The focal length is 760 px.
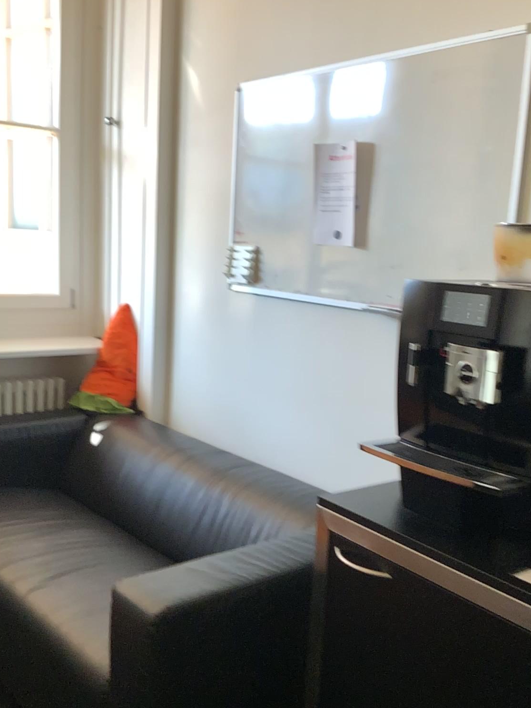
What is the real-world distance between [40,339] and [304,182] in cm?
165

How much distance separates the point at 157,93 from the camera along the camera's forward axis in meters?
3.05

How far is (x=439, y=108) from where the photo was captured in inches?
76.9

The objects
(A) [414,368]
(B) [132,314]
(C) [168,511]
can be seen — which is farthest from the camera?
(B) [132,314]

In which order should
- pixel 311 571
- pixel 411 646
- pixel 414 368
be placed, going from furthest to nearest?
pixel 311 571 > pixel 414 368 > pixel 411 646

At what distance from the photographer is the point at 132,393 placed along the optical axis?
327 centimetres

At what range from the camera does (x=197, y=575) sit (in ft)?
5.69

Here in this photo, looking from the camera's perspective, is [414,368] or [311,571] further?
[311,571]

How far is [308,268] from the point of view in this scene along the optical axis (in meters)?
2.40

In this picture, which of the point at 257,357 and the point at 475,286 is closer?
the point at 475,286

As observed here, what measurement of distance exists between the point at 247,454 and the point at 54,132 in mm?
1774

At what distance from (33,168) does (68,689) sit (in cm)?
262

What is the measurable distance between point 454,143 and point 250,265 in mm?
937

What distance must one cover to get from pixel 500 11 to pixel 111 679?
178 centimetres

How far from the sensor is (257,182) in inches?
102

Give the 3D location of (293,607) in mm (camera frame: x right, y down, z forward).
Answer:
(66, 598, 1778)

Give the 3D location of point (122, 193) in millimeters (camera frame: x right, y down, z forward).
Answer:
(-641, -717, 3451)

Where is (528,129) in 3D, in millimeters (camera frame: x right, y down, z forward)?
(612, -521, 1760)

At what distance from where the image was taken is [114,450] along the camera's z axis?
2.88 metres

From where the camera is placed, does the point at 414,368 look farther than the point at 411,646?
Yes

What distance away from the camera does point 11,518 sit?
2584 millimetres

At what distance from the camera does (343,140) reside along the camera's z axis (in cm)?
225

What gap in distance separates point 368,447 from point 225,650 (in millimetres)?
571
